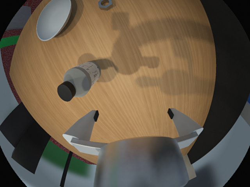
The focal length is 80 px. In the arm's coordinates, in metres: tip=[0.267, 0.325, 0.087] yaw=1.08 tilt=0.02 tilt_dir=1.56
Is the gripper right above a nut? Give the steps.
Nut: pixel (106, 7)
Going straight down, the gripper lands at: (128, 78)
Gap right in the picture ≈ -0.050 m
Gap up in the picture ≈ 0.193 m
Picture right, in the arm's axes = (cos(yaw), sin(yaw)) = (cos(1.08), sin(1.08)) = (0.471, 0.882)
Picture up, in the arm's axes = (-sin(yaw), cos(yaw)) = (-0.882, 0.471)
Move = gap right × picture right + gap up × picture up = -0.050 × (0.471, 0.882) + 0.193 × (-0.882, 0.471) = (-0.194, 0.047) m
Goal = tip + move = (0.267, 0.325) + (-0.194, 0.047) = (0.073, 0.372) m
Length of the move = √((-0.194)² + 0.047²) = 0.200 m
Lined up (within 0.02 m)? 0.200 ≥ 0.02, so no
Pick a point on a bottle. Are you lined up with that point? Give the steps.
Bottle: pixel (79, 80)
Going straight down, the gripper lands at: (128, 78)
Gap right in the picture ≈ -0.085 m
Gap up in the picture ≈ 0.035 m (as if seen from straight overhead; perspective puts the point's pixel below the landing spot)
Picture right, in the arm's axes = (cos(yaw), sin(yaw)) = (cos(1.08), sin(1.08)) = (0.471, 0.882)
Picture up, in the arm's axes = (-sin(yaw), cos(yaw)) = (-0.882, 0.471)
Move = gap right × picture right + gap up × picture up = -0.085 × (0.471, 0.882) + 0.035 × (-0.882, 0.471) = (-0.071, -0.058) m
Goal = tip + move = (0.267, 0.325) + (-0.071, -0.058) = (0.196, 0.267) m
Length of the move = √((-0.071)² + (-0.058)²) = 0.092 m
Lined up (within 0.02 m)? 0.092 ≥ 0.02, so no
